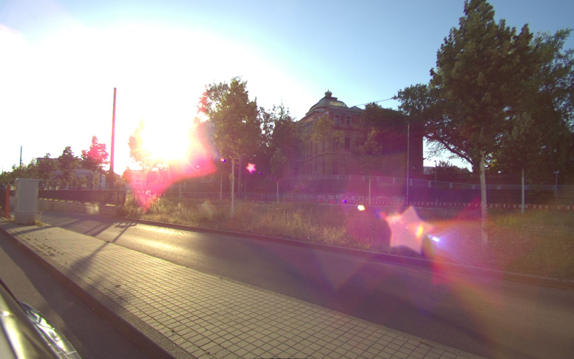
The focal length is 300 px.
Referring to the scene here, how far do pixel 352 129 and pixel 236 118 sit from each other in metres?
57.6

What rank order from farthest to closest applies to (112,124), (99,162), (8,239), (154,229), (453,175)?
1. (453,175)
2. (99,162)
3. (112,124)
4. (154,229)
5. (8,239)

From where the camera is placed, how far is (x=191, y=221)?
13981 mm

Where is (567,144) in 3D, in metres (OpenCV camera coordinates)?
(32.94, -3.80, 34.49)

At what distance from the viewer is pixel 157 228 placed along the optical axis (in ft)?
40.8

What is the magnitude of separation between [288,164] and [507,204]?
2057 centimetres

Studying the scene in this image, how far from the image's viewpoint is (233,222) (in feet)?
41.6

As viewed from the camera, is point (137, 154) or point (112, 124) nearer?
point (137, 154)

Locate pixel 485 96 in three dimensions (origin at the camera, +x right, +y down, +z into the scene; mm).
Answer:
(4409, -1731, 6474)

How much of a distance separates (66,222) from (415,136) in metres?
57.9

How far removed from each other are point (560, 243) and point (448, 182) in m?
34.6

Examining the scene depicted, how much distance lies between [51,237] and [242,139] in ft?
27.1

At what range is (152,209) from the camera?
18.9 meters

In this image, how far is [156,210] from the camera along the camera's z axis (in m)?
18.8

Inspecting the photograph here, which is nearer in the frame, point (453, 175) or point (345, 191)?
point (345, 191)

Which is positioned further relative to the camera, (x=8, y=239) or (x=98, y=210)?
(x=98, y=210)

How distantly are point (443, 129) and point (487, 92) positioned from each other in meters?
51.6

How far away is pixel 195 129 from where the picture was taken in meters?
60.6

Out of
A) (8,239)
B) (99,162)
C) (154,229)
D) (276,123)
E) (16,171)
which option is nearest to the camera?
(8,239)

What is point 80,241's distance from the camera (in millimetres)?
7945

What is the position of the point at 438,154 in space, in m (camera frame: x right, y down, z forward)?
(34.91, -5.28, 66.67)

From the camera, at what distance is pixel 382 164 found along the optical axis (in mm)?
24121

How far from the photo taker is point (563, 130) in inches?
1362
